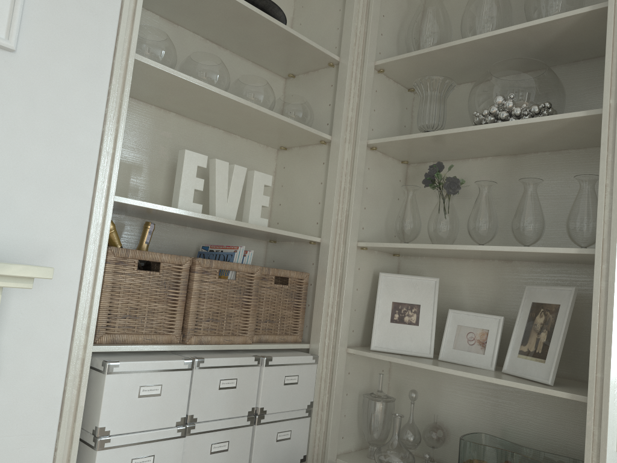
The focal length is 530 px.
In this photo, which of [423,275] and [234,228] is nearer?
[234,228]

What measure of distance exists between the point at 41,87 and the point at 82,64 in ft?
0.41

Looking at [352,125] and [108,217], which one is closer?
[108,217]

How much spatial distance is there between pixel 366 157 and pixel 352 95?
0.25 meters

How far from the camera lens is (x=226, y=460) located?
1665 millimetres

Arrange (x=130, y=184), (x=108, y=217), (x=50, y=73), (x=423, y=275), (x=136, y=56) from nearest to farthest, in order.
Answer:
1. (x=50, y=73)
2. (x=108, y=217)
3. (x=136, y=56)
4. (x=130, y=184)
5. (x=423, y=275)

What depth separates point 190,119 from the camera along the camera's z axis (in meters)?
2.03

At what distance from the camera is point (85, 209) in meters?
1.36

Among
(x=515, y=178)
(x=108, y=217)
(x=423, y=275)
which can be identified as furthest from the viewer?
(x=423, y=275)

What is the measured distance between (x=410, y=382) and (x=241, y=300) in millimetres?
850

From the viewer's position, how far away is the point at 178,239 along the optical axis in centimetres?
200

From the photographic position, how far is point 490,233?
1.88 metres

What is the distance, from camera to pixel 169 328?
5.39ft

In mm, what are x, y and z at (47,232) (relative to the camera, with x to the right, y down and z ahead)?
(-632, 2, 1292)

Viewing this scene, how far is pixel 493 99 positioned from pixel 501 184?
1.31ft

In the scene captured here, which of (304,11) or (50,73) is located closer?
(50,73)

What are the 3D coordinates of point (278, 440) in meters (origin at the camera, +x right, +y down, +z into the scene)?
(-0.10, 0.71, 1.82)

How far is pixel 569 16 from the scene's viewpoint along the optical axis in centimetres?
165

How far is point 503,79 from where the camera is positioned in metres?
1.77

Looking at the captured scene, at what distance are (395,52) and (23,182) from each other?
5.29 feet

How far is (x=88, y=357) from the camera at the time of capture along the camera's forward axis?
4.47 ft

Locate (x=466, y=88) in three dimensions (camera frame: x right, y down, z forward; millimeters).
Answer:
(658, -595, 2230)

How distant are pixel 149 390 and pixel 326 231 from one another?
90 centimetres
